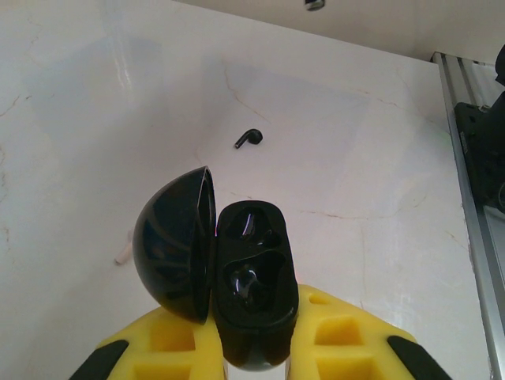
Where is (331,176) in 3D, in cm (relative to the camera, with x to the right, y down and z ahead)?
(7.9, -1.2, 31.1)

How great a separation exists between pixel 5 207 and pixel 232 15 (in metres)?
0.527

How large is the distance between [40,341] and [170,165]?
0.167 metres

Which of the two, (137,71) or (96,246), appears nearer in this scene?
(96,246)

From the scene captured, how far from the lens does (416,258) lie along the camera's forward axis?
25.4cm

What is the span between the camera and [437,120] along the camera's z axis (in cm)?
41.3

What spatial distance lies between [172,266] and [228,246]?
21mm

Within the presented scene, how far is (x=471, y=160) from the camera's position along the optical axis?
0.344 m

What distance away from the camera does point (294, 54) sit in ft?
1.658

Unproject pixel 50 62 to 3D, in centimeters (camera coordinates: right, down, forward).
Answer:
(-26.6, -16.4, 40.4)

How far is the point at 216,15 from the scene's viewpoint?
594mm

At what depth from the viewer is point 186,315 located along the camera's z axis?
0.066 meters

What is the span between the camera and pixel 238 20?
1.933ft

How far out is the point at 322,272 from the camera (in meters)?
0.235

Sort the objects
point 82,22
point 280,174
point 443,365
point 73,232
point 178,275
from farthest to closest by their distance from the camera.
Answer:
point 82,22, point 280,174, point 73,232, point 443,365, point 178,275

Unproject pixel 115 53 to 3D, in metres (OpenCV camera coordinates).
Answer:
(-0.198, -0.193, 0.442)

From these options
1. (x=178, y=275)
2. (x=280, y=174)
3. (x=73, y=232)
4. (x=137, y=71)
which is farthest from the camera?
(x=137, y=71)

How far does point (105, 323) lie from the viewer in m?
0.192

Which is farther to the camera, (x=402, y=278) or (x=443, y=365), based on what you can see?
(x=402, y=278)

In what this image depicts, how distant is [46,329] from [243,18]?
1.964 ft

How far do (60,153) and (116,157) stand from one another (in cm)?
5.1

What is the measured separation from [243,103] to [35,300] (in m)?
0.288

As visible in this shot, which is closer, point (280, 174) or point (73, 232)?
point (73, 232)
